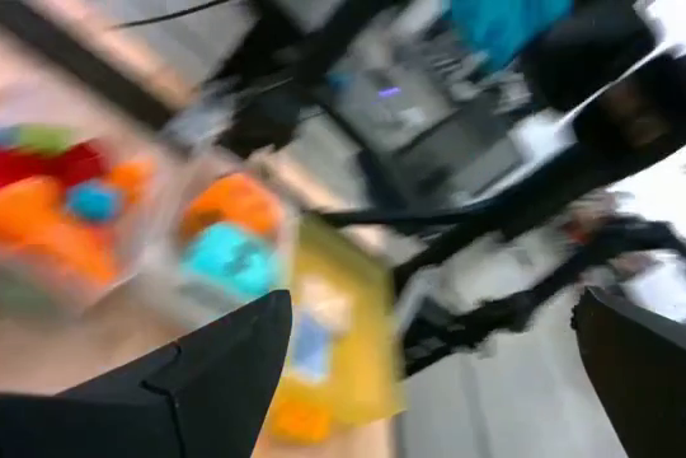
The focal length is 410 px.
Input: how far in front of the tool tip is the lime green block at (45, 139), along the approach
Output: 266 millimeters
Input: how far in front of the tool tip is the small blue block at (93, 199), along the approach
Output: 270 millimeters
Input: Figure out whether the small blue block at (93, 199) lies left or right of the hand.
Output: Left
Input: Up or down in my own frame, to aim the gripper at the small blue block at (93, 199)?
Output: Down
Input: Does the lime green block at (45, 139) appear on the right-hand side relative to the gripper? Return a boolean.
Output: False
